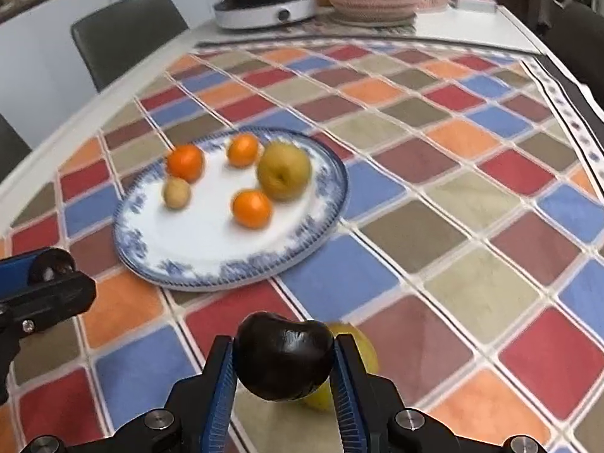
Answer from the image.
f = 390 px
Operator: In standard image coordinates, is the x value of the plate at (190, 249) less than half the image width?
Robot: yes
Operator: Suppose another picture is butted against this photo's right edge. Is the plate at (190, 249) nearer that shared border than the opposite edge?
Robot: no
Operator: Adding atmospheric haze in post, where far objects fade toward gray, which of the orange at (250, 207) or the yellow pear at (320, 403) would keep more of its original color?
Robot: the yellow pear
